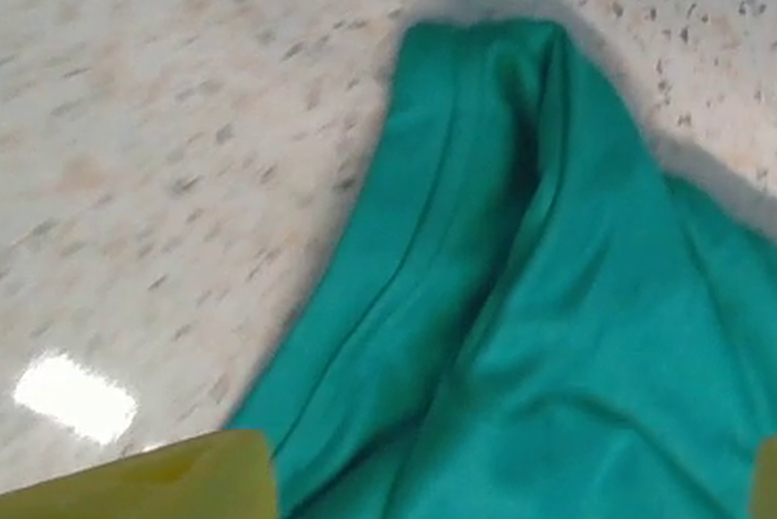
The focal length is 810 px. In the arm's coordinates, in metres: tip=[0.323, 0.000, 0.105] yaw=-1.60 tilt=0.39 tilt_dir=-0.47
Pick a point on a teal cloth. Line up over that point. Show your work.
Teal cloth: at (538, 365)
Spot straight below the gripper: (442, 280)
Offset right in the picture ~ 0.021 m
Offset up in the picture ~ -0.019 m
Picture right, in the arm's axes = (cos(yaw), sin(yaw)) = (cos(-1.60), sin(-1.60)) = (-0.029, -1.000)
Picture up, in the arm's axes = (-sin(yaw), cos(yaw)) = (1.000, -0.029)
Move = offset right * picture right + offset up * picture up = 0.021 * (-0.029, -1.000) + (-0.019) * (1.000, -0.029) = (-0.020, -0.020) m
New position = tip + move = (0.323, 0.000) + (-0.020, -0.020) = (0.303, -0.020) m
Length of the move = sqrt((-0.020)**2 + (-0.020)**2) = 0.028 m
Already lined up (within 0.02 m)? 0.028 >= 0.02, so no
